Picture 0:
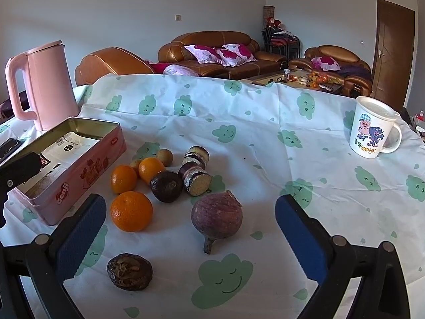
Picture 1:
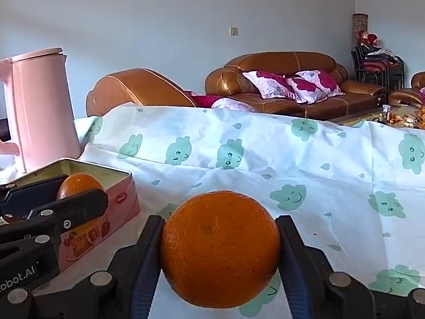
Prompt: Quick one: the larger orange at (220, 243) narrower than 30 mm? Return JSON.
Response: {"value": false}

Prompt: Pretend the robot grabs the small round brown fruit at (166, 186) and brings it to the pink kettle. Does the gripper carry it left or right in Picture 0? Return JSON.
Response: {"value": "left"}

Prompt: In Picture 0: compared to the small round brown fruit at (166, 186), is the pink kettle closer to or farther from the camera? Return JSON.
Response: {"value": "farther"}

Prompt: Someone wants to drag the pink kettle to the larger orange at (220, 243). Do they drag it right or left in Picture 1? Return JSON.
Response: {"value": "right"}

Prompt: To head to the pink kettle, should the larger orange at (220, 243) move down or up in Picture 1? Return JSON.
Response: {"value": "up"}

